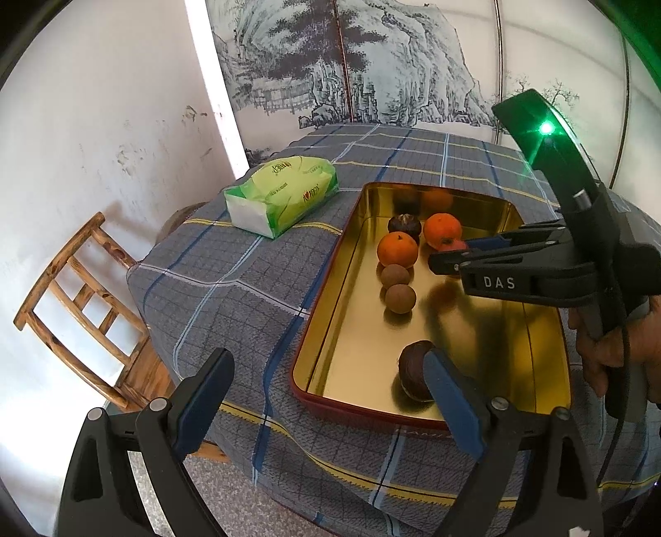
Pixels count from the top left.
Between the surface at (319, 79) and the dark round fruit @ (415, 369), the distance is 892 millimetres.
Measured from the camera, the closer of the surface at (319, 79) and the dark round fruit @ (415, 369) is the dark round fruit @ (415, 369).
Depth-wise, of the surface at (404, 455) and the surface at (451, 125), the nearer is the surface at (404, 455).
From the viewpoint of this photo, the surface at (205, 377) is 82 millimetres away.
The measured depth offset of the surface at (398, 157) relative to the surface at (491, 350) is 278 millimetres.
